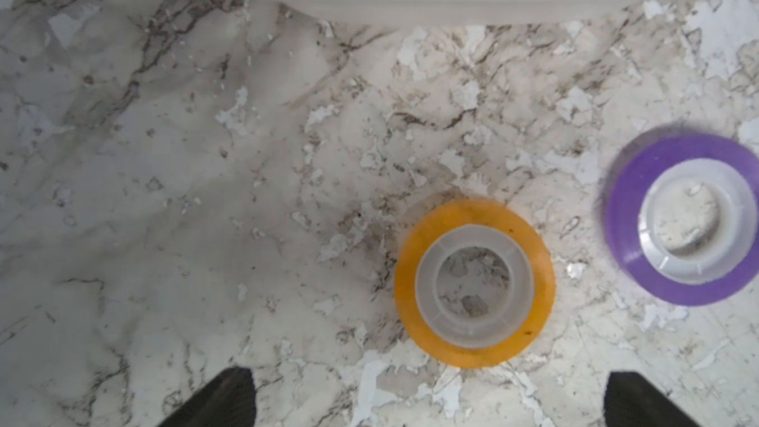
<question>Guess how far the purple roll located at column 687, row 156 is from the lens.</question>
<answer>The purple roll located at column 687, row 156 sits about 4.8 inches away.</answer>
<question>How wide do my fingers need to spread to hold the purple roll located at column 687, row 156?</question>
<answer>It's about 2.2 inches across.</answer>
